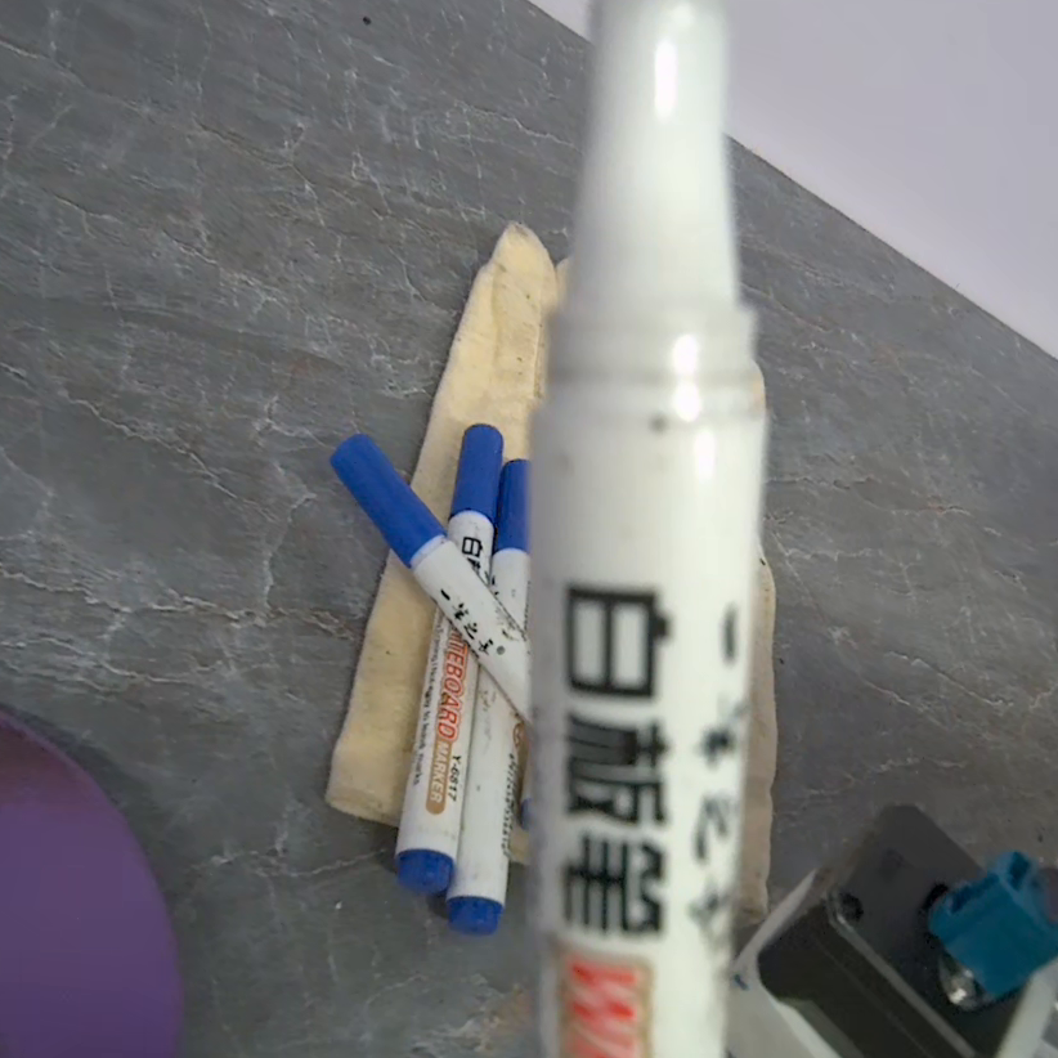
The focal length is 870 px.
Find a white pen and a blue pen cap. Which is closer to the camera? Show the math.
White pen: pixel (648, 429), depth: about 4.5 cm
Blue pen cap: pixel (364, 471), depth: about 23.4 cm
Depths: 4.5 < 23.4
Closer: white pen
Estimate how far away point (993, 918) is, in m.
0.14
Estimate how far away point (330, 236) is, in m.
0.30
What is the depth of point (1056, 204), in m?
0.55
